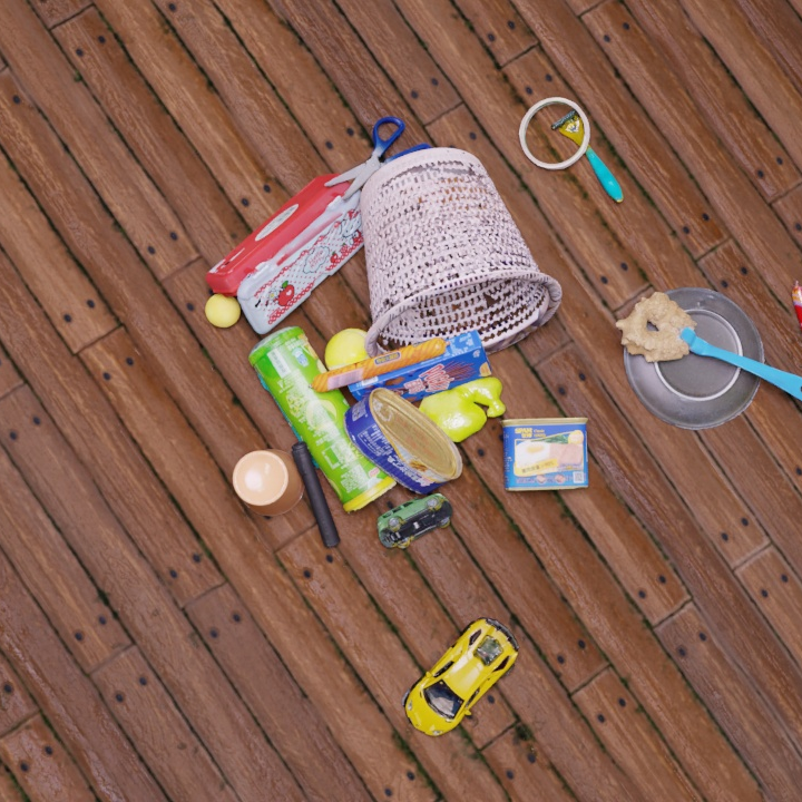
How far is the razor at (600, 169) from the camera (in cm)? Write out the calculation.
Opposite edges: (556, 120), (623, 199)
True size across the view: about 12.8 cm
Size in pixels = sqrt((623 - 556)^2 + (199 - 120)^2) = 104 px
Focal length: about 1020 px
Depth = focal length * true size / size in pixels = 1020 * 12.8 / 104 = 125.5 cm
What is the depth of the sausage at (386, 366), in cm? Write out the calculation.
Opposite edges: (312, 386), (446, 344)
True size across the view: about 15.5 cm
Size in pixels = sqrt((446 - 312)^2 + (386 - 344)^2) = 140 px
Depth = focal length * true size / size in pixels = 1020 * 15.5 / 140 = 112.9 cm
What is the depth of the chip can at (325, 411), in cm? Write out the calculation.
Opposite edges: (269, 334), (373, 501)
True size across the view: about 22.6 cm
Size in pixels = sqrt((373 - 269)^2 + (501 - 334)^2) = 197 px
Depth = focal length * true size / size in pixels = 1020 * 22.6 / 197 = 117.0 cm
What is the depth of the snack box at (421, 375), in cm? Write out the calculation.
Opposite edges: (353, 398), (485, 351)
True size across the view: about 16.1 cm
Size in pixels = sqrt((485 - 353)^2 + (398 - 351)^2) = 140 px
Depth = focal length * true size / size in pixels = 1020 * 16.1 / 140 = 117.3 cm
